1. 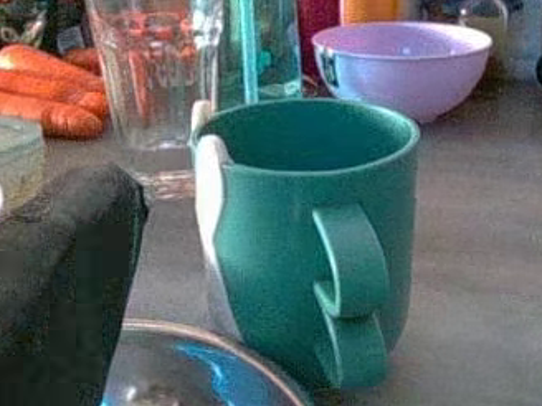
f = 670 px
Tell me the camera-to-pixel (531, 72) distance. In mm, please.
591 millimeters, roughly.
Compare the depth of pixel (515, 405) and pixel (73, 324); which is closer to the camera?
It's pixel (73, 324).
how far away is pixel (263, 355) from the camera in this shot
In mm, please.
Estimated at 229 millimeters.
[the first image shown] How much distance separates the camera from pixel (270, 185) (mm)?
The depth is 203 millimeters.
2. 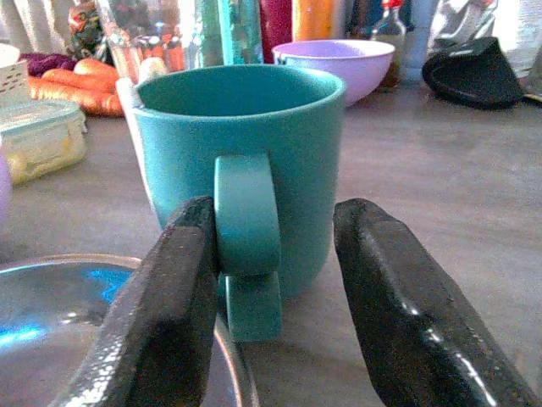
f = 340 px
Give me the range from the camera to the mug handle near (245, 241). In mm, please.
I'd estimate 87 millimeters.
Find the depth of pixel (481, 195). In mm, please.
It's about 231 millimeters away.
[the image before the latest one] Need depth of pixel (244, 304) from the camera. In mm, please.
Around 226 millimeters.
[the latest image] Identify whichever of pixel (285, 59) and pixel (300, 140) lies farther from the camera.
Pixel (285, 59) lies farther out.
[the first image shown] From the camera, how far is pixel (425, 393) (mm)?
I'd say 239 millimeters.
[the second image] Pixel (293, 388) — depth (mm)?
118 millimeters.
